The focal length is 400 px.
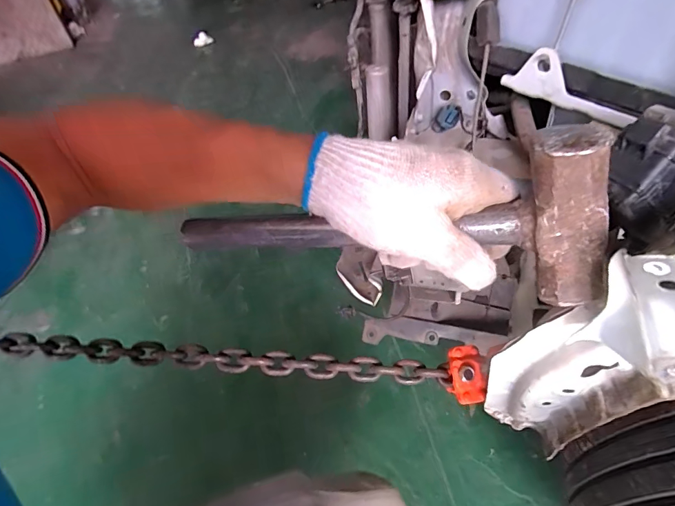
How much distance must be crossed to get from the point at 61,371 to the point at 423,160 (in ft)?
3.562

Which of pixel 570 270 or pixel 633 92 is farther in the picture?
pixel 633 92

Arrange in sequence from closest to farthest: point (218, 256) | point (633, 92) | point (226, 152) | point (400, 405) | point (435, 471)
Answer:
1. point (226, 152)
2. point (633, 92)
3. point (435, 471)
4. point (400, 405)
5. point (218, 256)

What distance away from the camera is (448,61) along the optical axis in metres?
0.498

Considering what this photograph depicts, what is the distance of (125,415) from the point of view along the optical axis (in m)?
0.939

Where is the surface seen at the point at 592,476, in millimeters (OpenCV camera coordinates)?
(278, 244, 407)

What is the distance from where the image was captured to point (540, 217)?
219mm

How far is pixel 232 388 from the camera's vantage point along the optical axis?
38.66 inches

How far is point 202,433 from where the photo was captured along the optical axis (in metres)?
0.925

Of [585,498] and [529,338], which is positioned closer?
[529,338]

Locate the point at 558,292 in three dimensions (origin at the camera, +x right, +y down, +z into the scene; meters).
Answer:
(0.140, 0.025, 0.238)

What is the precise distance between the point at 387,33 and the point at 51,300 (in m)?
1.090

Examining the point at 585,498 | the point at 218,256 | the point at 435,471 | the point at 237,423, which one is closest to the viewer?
the point at 585,498

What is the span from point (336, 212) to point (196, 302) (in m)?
1.018

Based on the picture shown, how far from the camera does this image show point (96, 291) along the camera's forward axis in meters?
1.171

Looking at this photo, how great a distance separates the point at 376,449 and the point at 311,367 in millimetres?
481

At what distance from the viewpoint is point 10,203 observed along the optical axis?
0.855ft

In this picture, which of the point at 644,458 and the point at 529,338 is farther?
the point at 644,458

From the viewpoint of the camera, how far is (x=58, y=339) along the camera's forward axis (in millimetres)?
468

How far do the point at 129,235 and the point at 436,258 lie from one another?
1.379 meters

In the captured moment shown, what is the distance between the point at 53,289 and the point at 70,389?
313 millimetres

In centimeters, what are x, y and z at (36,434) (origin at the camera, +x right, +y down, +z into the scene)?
(-62.4, 38.1, 90.7)

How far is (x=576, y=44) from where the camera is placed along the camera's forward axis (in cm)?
37.9
